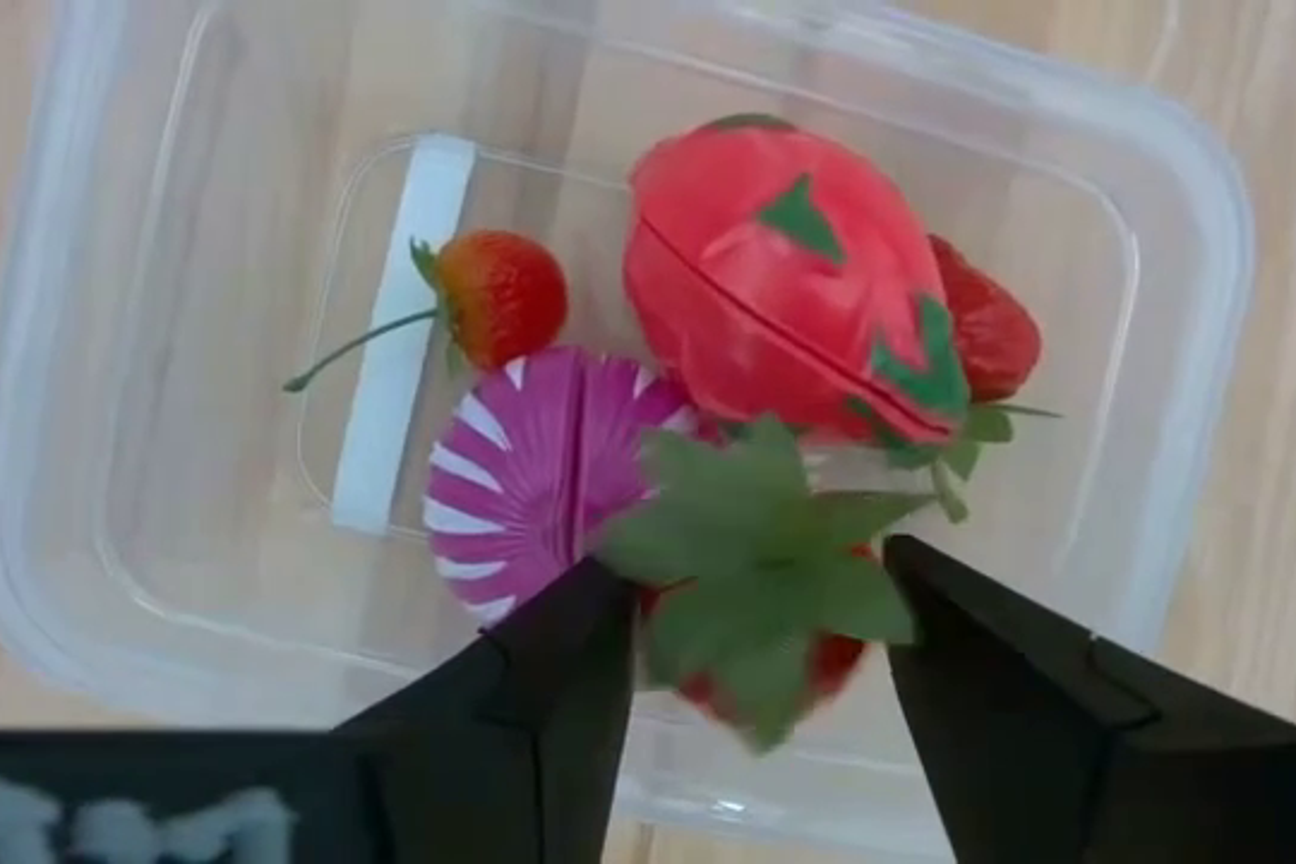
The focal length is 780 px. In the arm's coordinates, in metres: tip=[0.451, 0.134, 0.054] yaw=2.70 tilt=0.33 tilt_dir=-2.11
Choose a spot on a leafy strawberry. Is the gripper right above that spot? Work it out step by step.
Leafy strawberry: at (738, 598)
Where the gripper would land: (756, 567)
Gap right in the picture: about -0.005 m
Gap up in the picture: about 0.001 m
Picture right, in the arm's axes = (cos(yaw), sin(yaw)) = (cos(2.70), sin(2.70)) = (-0.904, 0.427)
Picture up, in the arm's axes = (-sin(yaw), cos(yaw)) = (-0.427, -0.904)
Move = gap right * picture right + gap up * picture up = -0.005 * (-0.904, 0.427) + 0.001 * (-0.427, -0.904) = (0.004, -0.003) m
Target = tip + move = (0.451, 0.134) + (0.004, -0.003) = (0.455, 0.131) m
Distance to move = sqrt(0.004^2 + (-0.003)^2) = 0.005 m
Lined up (within 0.02 m)? 0.005 < 0.02, so yes
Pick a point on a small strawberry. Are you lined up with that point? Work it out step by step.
Small strawberry: at (495, 286)
Where the gripper would land: (756, 567)
Gap right in the picture: about -0.042 m
Gap up in the picture: about 0.044 m
Picture right, in the arm's axes = (cos(yaw), sin(yaw)) = (cos(2.70), sin(2.70)) = (-0.904, 0.427)
Picture up, in the arm's axes = (-sin(yaw), cos(yaw)) = (-0.427, -0.904)
Move = gap right * picture right + gap up * picture up = -0.042 * (-0.904, 0.427) + 0.044 * (-0.427, -0.904) = (0.019, -0.058) m
Target = tip + move = (0.451, 0.134) + (0.019, -0.058) = (0.470, 0.076) m
Distance to move = sqrt(0.019^2 + (-0.058)^2) = 0.061 m
Lined up (within 0.02 m)? 0.061 >= 0.02, so no
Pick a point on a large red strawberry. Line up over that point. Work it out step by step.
Large red strawberry: at (788, 253)
Where the gripper would land: (756, 567)
Gap right in the picture: about 0.005 m
Gap up in the picture: about 0.044 m
Picture right, in the arm's axes = (cos(yaw), sin(yaw)) = (cos(2.70), sin(2.70)) = (-0.904, 0.427)
Picture up, in the arm's axes = (-sin(yaw), cos(yaw)) = (-0.427, -0.904)
Move = gap right * picture right + gap up * picture up = 0.005 * (-0.904, 0.427) + 0.044 * (-0.427, -0.904) = (-0.023, -0.038) m
Target = tip + move = (0.451, 0.134) + (-0.023, -0.038) = (0.428, 0.096) m
Distance to move = sqrt((-0.023)^2 + (-0.038)^2) = 0.044 m
Already lined up (within 0.02 m)? 0.044 >= 0.02, so no
